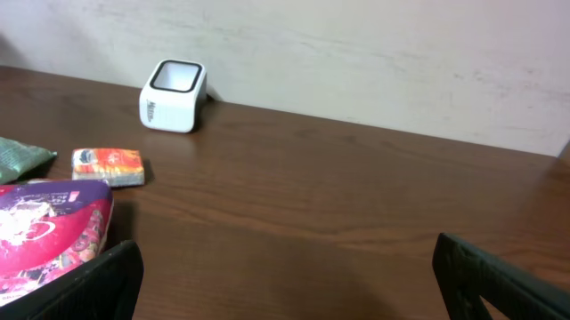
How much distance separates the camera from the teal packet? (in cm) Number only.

32.3

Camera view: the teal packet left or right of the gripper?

left

